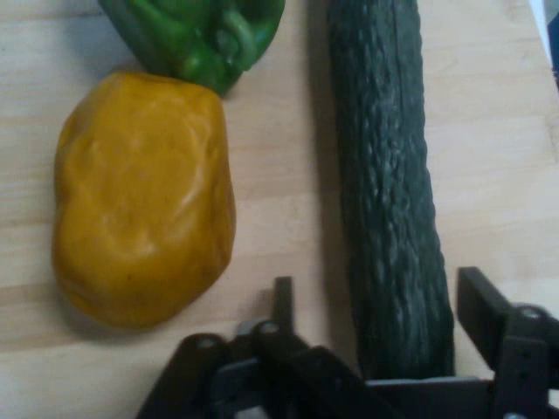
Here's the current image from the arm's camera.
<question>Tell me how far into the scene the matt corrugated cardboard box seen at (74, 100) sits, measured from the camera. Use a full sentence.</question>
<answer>I can't answer that: there isn't a matt corrugated cardboard box in the photo.</answer>
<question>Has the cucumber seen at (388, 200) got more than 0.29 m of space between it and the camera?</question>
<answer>No.</answer>
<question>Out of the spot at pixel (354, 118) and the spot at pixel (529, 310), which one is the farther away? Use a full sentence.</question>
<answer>Depth comparison of the spot at pixel (354, 118) and the spot at pixel (529, 310): the farther is the spot at pixel (354, 118).</answer>
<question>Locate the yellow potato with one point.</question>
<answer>(143, 200)</answer>
